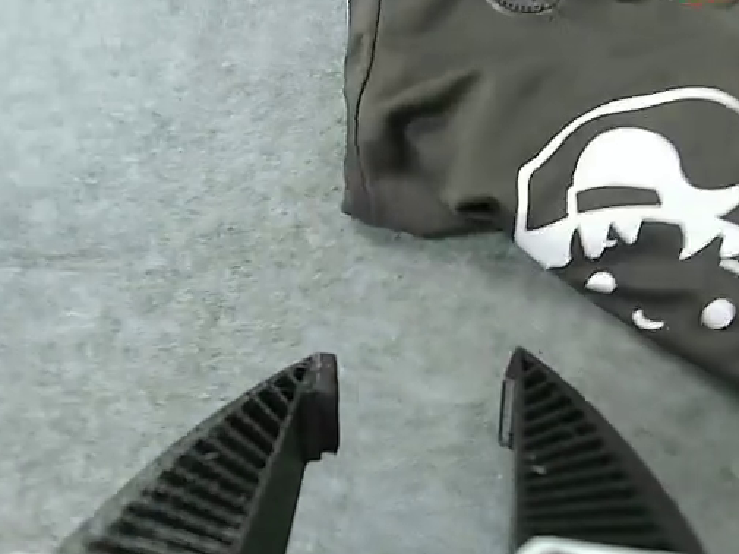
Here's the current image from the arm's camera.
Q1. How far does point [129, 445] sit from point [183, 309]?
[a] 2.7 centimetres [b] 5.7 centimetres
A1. [b] 5.7 centimetres

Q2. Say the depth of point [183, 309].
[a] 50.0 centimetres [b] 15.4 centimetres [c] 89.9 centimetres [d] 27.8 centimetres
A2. [d] 27.8 centimetres

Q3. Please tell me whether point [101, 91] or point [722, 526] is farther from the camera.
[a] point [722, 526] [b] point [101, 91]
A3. [b] point [101, 91]

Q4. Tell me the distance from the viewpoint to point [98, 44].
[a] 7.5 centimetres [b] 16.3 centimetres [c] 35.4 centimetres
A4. [c] 35.4 centimetres

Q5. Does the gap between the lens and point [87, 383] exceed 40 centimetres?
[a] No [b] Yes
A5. [a] No

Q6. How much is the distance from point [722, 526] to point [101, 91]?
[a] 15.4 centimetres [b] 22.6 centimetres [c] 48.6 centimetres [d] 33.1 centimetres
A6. [d] 33.1 centimetres

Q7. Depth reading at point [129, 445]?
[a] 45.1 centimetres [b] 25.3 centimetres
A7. [b] 25.3 centimetres

